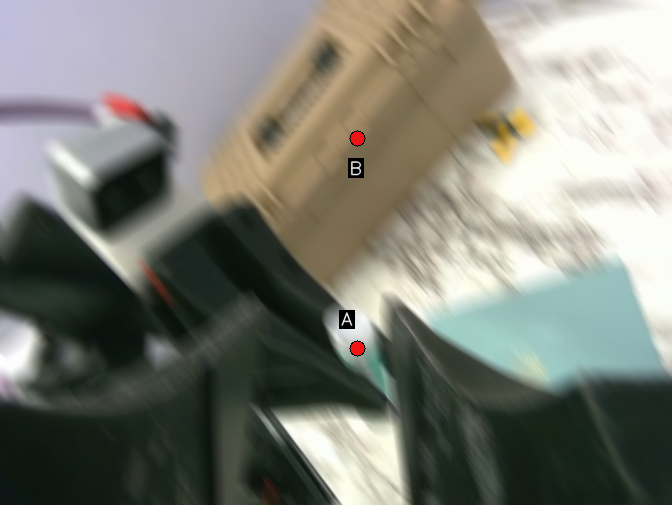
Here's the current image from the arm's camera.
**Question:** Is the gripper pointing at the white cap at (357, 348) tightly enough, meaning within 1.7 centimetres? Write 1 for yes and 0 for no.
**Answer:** 0

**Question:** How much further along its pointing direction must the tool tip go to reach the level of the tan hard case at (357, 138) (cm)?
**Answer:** about 33.4 centimetres

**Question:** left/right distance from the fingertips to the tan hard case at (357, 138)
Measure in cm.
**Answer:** 2.9 centimetres right

